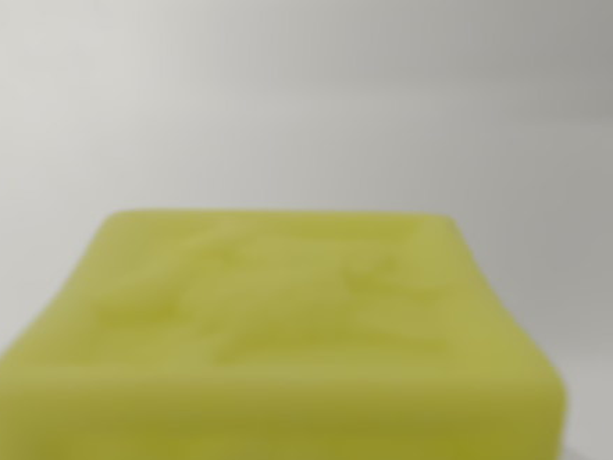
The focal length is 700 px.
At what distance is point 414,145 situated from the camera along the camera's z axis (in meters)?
0.354

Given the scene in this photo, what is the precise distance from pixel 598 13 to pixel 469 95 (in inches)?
2.69

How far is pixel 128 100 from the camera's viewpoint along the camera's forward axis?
34.4 cm

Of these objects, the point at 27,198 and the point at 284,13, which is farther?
the point at 27,198

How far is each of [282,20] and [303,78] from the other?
29mm

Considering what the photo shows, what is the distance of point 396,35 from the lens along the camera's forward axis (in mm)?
336

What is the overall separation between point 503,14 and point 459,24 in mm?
21

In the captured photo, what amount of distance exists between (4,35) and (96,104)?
0.174 feet

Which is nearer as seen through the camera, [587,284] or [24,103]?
[24,103]

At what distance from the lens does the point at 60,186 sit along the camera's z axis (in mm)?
357

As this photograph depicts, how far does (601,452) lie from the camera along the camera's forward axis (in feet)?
1.354

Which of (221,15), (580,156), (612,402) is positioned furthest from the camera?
(612,402)

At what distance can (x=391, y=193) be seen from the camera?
1.190 ft

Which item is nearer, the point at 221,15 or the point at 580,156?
the point at 221,15

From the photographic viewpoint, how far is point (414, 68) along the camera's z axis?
342 millimetres

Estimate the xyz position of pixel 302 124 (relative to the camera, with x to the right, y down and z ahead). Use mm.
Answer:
(-2, -53, 350)

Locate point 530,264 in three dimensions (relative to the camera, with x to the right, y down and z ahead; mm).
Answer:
(117, 18, 375)

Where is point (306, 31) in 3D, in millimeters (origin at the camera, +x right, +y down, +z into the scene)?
(0, -95, 335)

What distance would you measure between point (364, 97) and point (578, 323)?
0.552 ft

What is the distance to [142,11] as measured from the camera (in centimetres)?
33.0

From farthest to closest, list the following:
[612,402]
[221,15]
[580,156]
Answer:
[612,402], [580,156], [221,15]

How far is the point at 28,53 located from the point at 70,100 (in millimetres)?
29

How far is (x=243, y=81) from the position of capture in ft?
1.122
